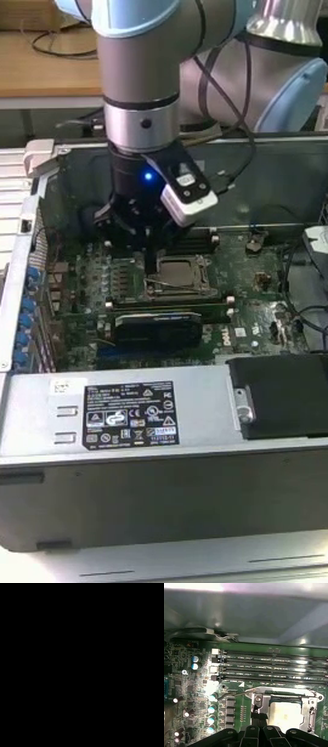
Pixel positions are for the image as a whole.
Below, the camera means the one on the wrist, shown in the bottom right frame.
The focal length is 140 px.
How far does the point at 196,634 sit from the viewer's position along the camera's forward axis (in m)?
0.14

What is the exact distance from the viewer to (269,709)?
6.68 inches

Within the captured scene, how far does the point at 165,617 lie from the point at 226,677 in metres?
0.10

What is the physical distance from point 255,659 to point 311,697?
0.09 metres

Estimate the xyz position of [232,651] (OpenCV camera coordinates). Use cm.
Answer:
(-1.7, -1.7, 17.2)

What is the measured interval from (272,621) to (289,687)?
0.11 meters

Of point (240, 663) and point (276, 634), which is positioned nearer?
point (276, 634)

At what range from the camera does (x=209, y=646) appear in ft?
0.57

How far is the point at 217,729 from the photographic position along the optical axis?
0.588 ft

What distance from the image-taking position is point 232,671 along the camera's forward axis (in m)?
0.17

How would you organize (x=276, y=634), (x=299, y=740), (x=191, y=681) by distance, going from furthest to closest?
(x=191, y=681)
(x=276, y=634)
(x=299, y=740)

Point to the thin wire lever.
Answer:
[234,695]

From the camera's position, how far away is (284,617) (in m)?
0.08

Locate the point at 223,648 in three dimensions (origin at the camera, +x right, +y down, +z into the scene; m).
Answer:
(-0.028, -0.021, 0.174)

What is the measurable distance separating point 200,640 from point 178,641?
28 millimetres

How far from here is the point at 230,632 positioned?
5.29 inches

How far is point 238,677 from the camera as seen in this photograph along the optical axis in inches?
6.89

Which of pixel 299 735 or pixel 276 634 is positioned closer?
pixel 299 735
